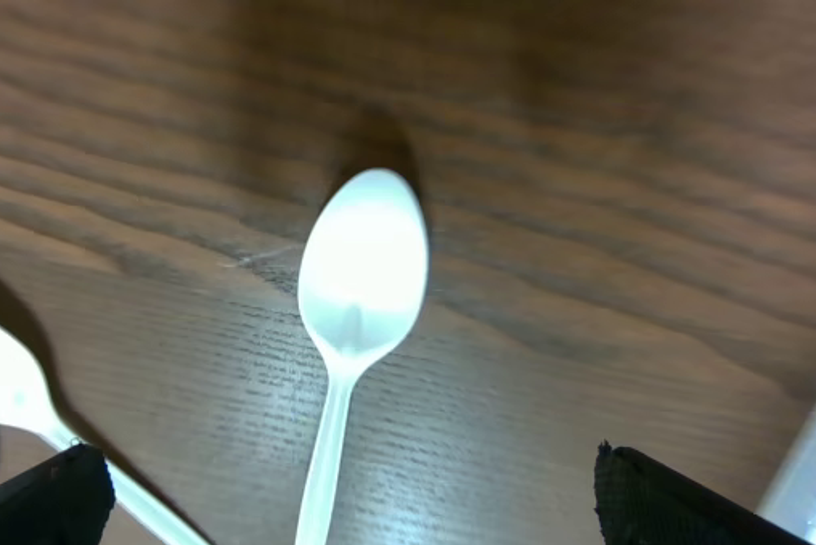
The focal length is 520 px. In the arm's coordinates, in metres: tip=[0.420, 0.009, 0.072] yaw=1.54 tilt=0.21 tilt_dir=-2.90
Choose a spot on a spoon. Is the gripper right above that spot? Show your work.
Spoon: pixel (365, 254)
Spot straight below the gripper: (356, 341)
Offset right in the picture ≈ 0.002 m
Offset up in the picture ≈ 0.028 m
Picture right, in the arm's axes = (cos(yaw), sin(yaw)) = (cos(1.54), sin(1.54)) = (0.031, 1.000)
Picture up, in the arm's axes = (-sin(yaw), cos(yaw)) = (-1.000, 0.031)
Move = offset right × picture right + offset up × picture up = 0.002 × (0.031, 1.000) + 0.028 × (-1.000, 0.031) = (-0.028, 0.003) m
Goal = tip + move = (0.420, 0.009) + (-0.028, 0.003) = (0.392, 0.012) m
Distance to move = √((-0.028)² + 0.003²) = 0.028 m
Lined up (within 0.02 m)? 0.028 ≥ 0.02, so no
